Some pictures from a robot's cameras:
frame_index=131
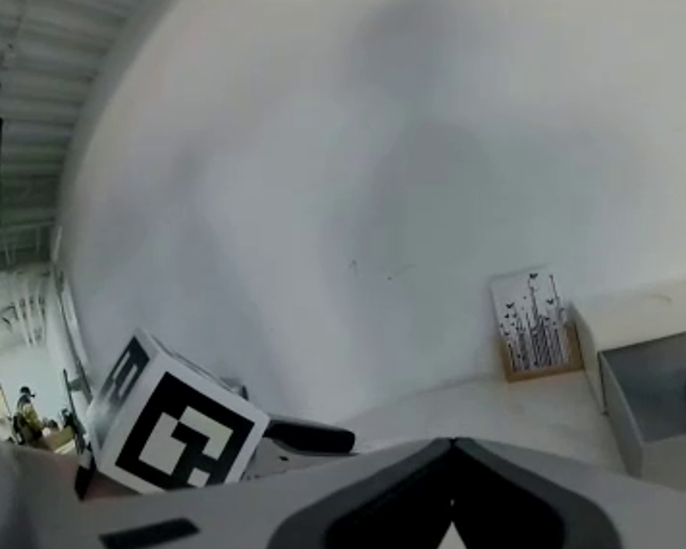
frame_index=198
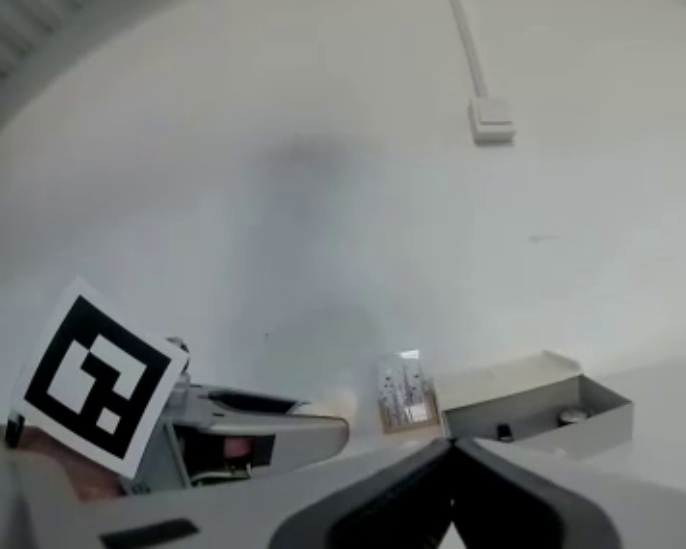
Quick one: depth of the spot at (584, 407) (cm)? 31.9 cm
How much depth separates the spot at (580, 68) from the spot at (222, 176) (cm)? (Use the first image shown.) 41.4 cm
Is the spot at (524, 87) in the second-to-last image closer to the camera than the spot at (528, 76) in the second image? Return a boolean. True
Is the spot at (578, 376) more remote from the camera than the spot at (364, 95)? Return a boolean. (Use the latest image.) False
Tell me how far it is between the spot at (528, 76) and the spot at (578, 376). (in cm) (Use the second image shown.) 68.4 cm
